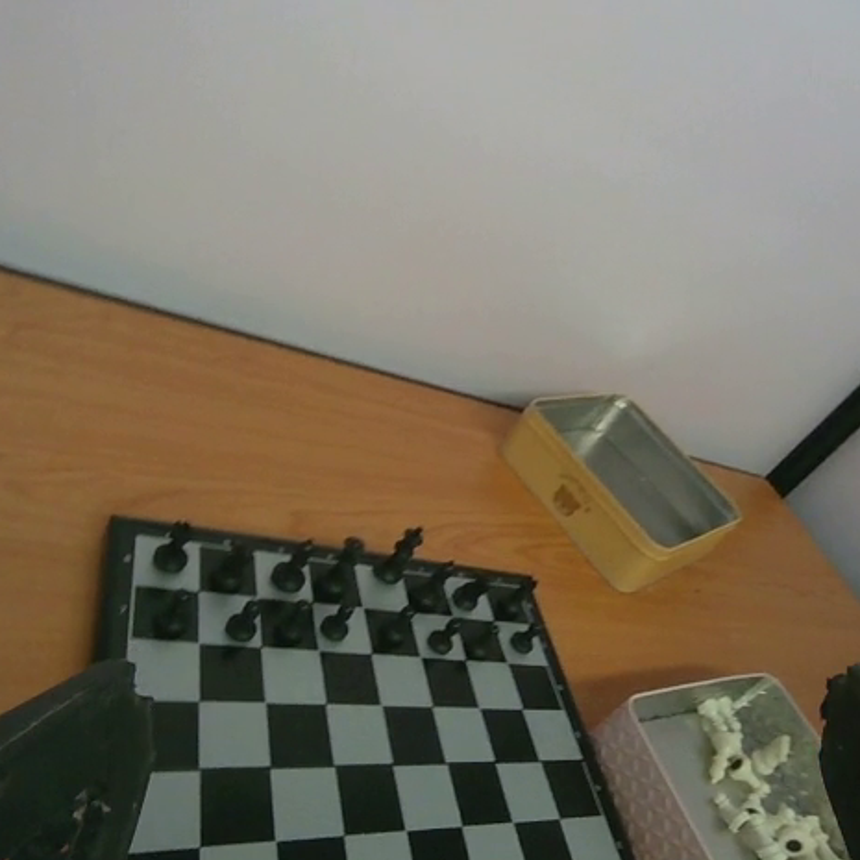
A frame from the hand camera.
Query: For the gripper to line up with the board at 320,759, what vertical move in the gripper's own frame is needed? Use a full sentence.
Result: Seen from the wrist camera, the board at 320,759 sits off the gripper axis vertically, at 20.9 cm down.
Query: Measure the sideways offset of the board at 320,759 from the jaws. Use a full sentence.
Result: The lateral move that lines the hand up with the board at 320,759 is 7.8 cm to the left.
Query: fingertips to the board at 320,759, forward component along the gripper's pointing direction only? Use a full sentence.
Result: Looking down the gripper's axis, the fingertips are behind the board at 320,759 by 17.8 cm.
